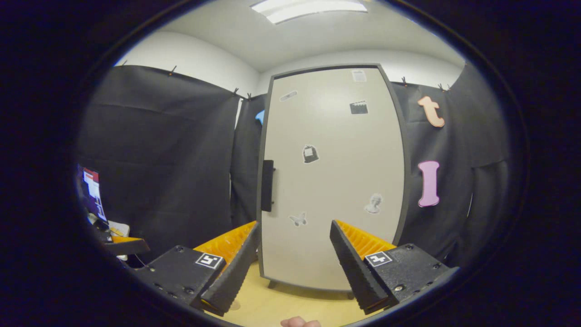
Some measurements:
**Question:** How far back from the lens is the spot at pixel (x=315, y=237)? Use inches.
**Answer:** 12.3 inches, roughly.

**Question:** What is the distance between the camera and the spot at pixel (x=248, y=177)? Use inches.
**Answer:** It's about 41.7 inches away.

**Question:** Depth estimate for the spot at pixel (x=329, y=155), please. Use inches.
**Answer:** Roughly 12.6 inches.

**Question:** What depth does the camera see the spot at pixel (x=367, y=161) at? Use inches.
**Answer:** About 11.1 inches.

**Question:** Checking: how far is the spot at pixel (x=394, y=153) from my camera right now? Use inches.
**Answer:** The depth is 10.1 inches.

